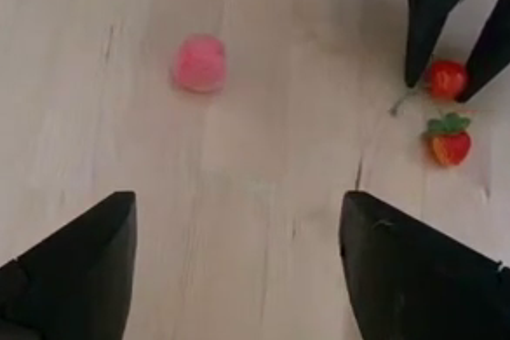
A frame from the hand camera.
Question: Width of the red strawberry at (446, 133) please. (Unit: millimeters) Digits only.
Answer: 26

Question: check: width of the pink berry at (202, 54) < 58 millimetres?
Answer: Yes

